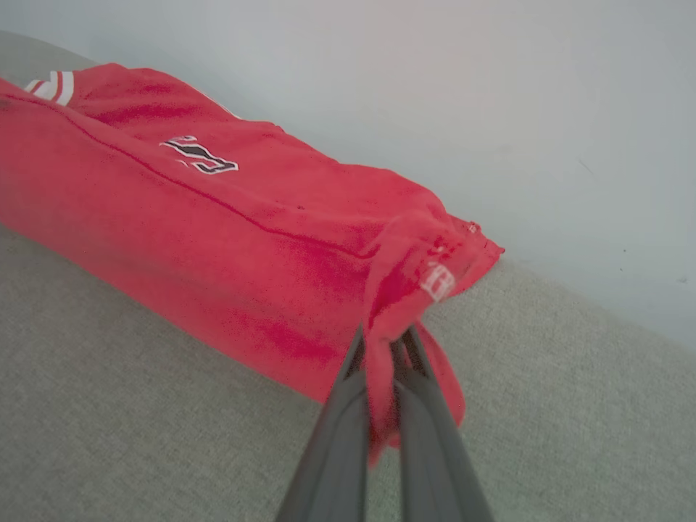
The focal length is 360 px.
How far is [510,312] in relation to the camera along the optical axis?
260mm

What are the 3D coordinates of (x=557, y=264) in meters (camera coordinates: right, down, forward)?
(0.259, 0.004, 0.423)

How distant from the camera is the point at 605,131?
304 mm

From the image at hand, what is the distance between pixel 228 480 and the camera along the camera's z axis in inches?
6.97

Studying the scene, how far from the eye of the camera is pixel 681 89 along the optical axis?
0.257 meters

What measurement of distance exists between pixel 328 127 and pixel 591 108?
27.5cm

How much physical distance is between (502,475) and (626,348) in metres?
0.153

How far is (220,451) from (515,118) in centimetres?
35.6

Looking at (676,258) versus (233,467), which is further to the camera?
(676,258)

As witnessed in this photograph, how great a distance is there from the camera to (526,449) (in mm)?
200

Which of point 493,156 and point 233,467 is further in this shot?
point 493,156

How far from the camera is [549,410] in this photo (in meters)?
0.217

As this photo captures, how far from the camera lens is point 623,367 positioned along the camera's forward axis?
0.803 ft

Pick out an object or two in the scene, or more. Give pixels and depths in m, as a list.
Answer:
- pale wall (566, 109): 0.306 m

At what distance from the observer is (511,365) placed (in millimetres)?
232

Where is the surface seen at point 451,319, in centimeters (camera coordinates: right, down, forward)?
(7.3, 4.1, 24.9)

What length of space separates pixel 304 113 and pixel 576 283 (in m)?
0.396

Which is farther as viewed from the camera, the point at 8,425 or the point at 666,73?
the point at 666,73
